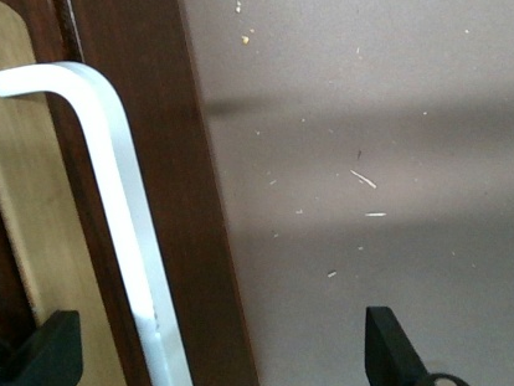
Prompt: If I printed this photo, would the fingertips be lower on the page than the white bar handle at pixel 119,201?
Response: yes

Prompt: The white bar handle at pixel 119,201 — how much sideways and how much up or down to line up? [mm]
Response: left by 28 millimetres and up by 48 millimetres

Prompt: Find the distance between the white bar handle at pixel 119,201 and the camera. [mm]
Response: about 138 millimetres

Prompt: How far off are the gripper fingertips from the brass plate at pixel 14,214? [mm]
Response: about 77 millimetres

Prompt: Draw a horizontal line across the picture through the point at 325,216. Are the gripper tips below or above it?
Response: below

